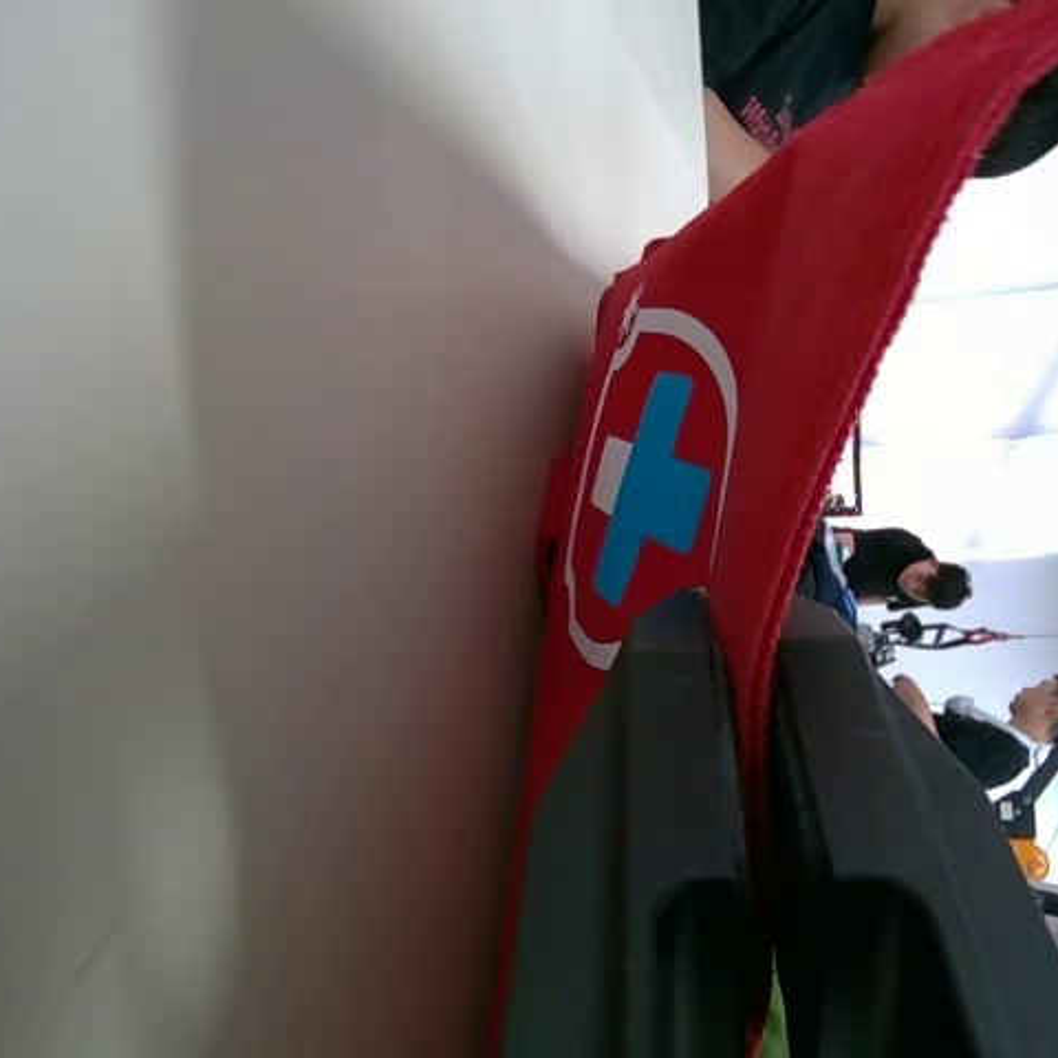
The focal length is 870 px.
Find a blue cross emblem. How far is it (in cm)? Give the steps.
Position in the image: (651, 494)
Edge pixels: (624, 594), (679, 376)
Span in pixels = √((679 - 624)² + (594 - 376)²) = 225 px
Actual span ≈ 3.5 cm
Distance from the camera = focal length × actual span / span in pixels = 870 × 3.5 / 225 = 13.5 cm
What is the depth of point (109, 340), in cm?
7.8
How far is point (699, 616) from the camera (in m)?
0.079
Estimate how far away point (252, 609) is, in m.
0.096
